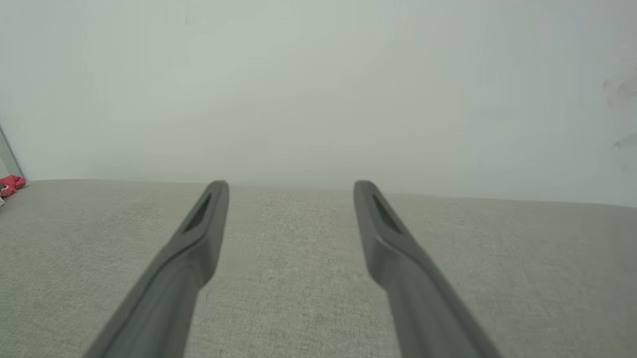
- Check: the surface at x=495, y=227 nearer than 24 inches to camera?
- Yes
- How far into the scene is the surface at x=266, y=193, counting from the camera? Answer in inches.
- The depth is 18.3 inches.
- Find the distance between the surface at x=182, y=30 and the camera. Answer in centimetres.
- It's 58.1 centimetres away.
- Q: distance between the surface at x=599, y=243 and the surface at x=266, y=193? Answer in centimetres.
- ~38.7 centimetres
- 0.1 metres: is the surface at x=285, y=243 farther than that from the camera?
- Yes
